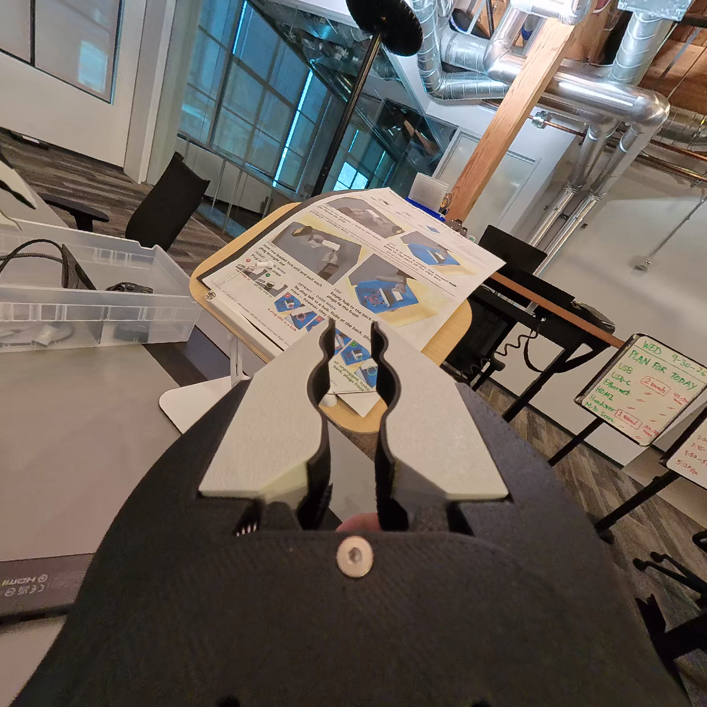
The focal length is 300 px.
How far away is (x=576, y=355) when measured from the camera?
3.405 meters

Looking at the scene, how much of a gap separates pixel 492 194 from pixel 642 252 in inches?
69.02

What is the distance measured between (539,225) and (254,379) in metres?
4.395

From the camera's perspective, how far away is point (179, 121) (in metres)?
4.200

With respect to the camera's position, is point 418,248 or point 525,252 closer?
point 418,248

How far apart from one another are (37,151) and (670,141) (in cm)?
617.4

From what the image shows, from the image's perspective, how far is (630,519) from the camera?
2.709m

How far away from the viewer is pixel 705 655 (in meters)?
1.662

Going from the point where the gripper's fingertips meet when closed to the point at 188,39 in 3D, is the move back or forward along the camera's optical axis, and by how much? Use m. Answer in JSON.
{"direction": "forward", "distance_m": 3.601}

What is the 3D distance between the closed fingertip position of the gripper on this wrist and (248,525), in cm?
10.7

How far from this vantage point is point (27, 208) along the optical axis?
3.152 feet

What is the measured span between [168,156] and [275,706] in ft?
19.123

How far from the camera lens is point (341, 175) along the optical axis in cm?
492.3

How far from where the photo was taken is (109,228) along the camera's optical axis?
2648mm

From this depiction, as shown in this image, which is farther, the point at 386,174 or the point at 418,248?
the point at 386,174

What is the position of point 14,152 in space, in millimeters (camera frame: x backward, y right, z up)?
(-3056, -3488, 2073)

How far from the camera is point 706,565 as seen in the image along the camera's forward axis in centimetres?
262.2

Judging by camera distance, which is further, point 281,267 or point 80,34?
point 80,34

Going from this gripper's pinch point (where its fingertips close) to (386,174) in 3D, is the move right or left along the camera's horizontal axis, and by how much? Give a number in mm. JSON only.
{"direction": "right", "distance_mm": 505}

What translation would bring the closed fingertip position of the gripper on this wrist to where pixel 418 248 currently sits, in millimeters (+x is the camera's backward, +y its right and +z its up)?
(-288, 97, 142)

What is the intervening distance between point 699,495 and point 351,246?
213.18 inches

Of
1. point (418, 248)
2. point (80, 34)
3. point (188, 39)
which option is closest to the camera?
point (418, 248)

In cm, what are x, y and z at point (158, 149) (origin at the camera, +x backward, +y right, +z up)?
(-420.2, -276.7, 288.7)

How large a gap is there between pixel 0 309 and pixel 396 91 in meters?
4.485

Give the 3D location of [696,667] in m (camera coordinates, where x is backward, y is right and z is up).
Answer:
(-1.568, 1.811, -1.661)

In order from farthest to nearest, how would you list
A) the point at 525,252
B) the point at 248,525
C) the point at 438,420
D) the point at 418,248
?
the point at 525,252 > the point at 418,248 > the point at 438,420 > the point at 248,525

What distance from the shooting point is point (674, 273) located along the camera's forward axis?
3.177 m
